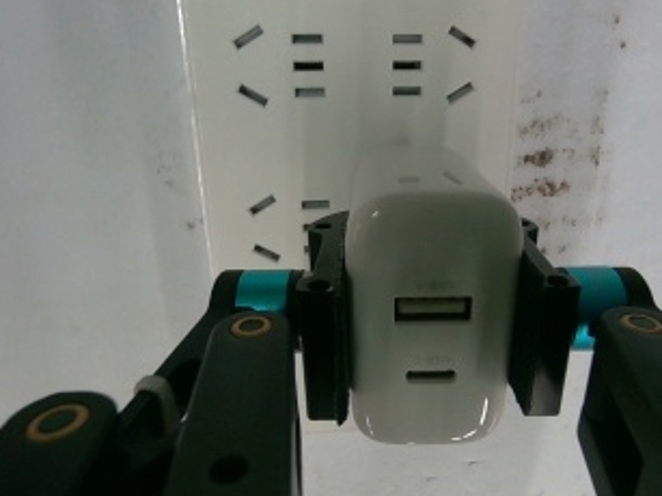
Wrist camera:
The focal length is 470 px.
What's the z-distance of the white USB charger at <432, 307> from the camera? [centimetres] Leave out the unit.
8.8
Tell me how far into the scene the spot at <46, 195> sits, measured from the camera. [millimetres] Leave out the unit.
155
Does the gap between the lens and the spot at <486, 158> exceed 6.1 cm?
Yes
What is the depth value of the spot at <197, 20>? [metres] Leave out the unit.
0.116
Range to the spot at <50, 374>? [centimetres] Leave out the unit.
17.4
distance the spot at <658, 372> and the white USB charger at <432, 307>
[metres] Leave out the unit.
0.038
